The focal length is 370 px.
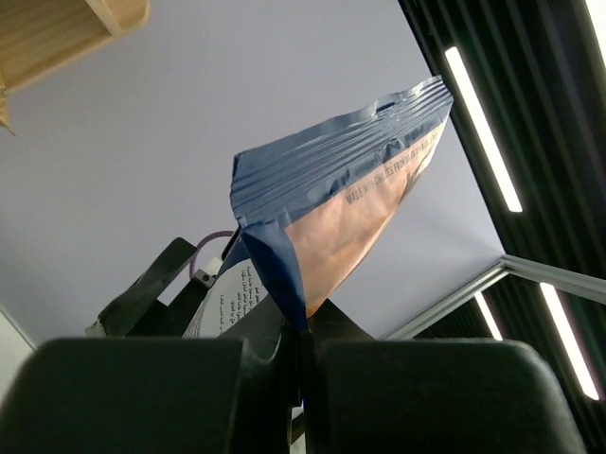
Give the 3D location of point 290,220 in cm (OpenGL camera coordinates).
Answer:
(-0.3, 0.2, -8.8)

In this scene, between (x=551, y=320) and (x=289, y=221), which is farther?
(x=551, y=320)

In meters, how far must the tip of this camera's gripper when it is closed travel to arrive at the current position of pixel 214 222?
0.627

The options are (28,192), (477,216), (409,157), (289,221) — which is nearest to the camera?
(289,221)

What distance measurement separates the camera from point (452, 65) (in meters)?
2.544

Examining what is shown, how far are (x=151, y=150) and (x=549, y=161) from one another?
8.411 ft

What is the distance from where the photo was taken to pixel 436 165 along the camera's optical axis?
82.3cm

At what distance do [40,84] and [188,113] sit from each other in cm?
25.9

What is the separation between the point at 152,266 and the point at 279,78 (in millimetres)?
570

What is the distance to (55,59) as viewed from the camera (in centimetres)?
47.1

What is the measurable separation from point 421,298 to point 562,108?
1985 mm

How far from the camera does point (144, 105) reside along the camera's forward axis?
2.275 ft

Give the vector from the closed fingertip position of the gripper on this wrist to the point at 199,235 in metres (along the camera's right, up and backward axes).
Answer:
(-0.211, 0.008, -0.597)

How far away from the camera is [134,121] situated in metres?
0.694

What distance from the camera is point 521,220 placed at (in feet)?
9.416

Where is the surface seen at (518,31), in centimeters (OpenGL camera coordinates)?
(123.1, 114.6, -210.0)

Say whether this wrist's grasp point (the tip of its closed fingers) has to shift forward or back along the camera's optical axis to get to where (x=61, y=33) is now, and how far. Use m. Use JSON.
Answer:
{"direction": "forward", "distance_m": 0.319}

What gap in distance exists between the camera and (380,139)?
113mm

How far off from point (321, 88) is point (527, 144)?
2.268 metres

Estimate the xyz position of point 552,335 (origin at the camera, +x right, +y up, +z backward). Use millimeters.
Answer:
(2074, -877, -3053)

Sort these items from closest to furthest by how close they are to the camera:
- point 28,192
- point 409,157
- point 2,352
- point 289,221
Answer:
point 289,221 → point 409,157 → point 2,352 → point 28,192

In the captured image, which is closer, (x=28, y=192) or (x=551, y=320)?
(x=28, y=192)

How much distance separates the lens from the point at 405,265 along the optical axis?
84.3cm

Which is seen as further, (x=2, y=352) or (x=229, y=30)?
(x=229, y=30)

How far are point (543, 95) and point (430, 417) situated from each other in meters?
2.718

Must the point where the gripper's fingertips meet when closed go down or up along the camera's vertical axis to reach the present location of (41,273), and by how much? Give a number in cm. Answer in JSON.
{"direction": "down", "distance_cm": 6.3}

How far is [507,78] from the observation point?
231.8cm
